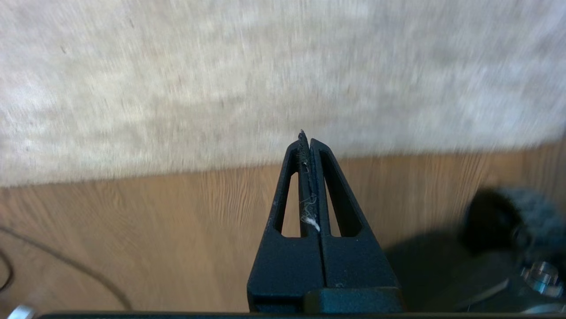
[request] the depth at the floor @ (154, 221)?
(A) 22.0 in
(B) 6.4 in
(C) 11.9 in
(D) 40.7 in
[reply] A
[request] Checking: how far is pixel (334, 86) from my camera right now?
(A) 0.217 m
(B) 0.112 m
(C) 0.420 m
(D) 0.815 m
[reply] C
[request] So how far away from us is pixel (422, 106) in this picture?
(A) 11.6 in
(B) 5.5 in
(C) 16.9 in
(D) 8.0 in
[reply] C
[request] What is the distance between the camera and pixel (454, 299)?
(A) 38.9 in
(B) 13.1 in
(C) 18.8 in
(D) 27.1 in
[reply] B
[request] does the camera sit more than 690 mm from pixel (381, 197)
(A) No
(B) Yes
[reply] A
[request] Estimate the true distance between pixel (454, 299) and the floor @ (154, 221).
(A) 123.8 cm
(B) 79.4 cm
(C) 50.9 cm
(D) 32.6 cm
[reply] C
